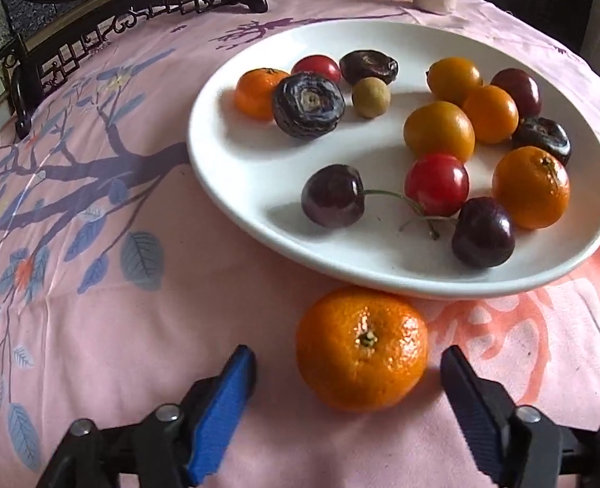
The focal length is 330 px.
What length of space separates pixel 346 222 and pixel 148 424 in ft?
0.339

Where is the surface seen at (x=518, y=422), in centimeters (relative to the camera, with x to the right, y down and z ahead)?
(5.3, 4.5, 5.8)

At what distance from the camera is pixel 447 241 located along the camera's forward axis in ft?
0.441

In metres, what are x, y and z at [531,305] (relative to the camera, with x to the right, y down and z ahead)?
(0.107, 0.028, 0.121)

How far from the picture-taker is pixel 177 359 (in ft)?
0.416

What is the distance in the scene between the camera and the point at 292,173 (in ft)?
0.554

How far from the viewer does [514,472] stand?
1.85 inches

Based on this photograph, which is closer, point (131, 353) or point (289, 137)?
point (131, 353)

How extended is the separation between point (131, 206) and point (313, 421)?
0.157 m

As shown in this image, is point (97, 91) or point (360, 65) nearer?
point (360, 65)

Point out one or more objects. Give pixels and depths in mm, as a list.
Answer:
- loose mandarin (361, 348): 92 mm
- white oval plate (231, 88): 191 mm

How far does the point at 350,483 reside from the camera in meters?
0.093

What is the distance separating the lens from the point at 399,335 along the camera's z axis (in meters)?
0.093

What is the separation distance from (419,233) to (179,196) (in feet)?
0.430

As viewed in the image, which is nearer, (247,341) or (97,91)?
(247,341)

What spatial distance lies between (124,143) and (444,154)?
0.224 metres

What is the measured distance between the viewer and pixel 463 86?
174mm

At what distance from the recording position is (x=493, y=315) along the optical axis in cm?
12.2
